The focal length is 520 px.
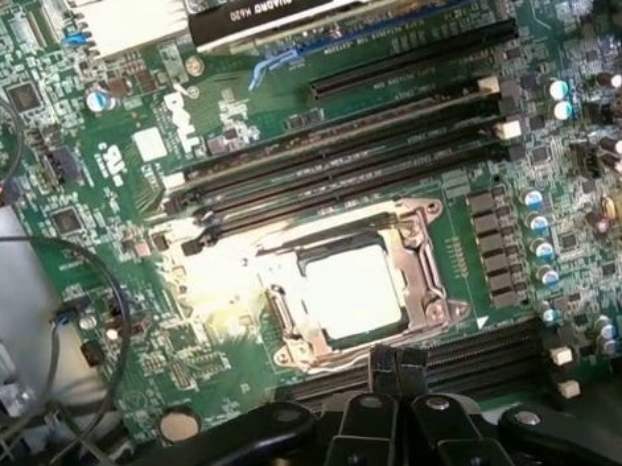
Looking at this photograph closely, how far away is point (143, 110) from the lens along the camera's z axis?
0.24m

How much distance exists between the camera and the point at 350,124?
8.98 inches

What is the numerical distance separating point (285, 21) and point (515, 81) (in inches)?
4.51

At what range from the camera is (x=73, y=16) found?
0.744ft

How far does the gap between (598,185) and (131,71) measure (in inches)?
8.68

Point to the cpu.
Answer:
(350, 293)

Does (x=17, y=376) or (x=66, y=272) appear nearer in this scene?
(x=66, y=272)

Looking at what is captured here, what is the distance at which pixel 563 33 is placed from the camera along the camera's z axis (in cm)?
21.3

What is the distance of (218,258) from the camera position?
261 mm

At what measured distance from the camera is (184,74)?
0.23 meters

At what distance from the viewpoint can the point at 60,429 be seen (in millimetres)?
318

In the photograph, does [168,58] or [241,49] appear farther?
[168,58]

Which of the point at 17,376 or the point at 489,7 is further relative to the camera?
the point at 17,376

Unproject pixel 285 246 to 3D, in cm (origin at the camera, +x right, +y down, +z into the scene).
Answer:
(-1.2, 0.6, 25.2)

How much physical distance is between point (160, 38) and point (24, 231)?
11.9 centimetres

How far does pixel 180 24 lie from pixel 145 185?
77mm

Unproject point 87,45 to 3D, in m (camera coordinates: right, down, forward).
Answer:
(-0.097, -0.082, 0.230)

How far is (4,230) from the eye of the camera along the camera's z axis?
281 mm
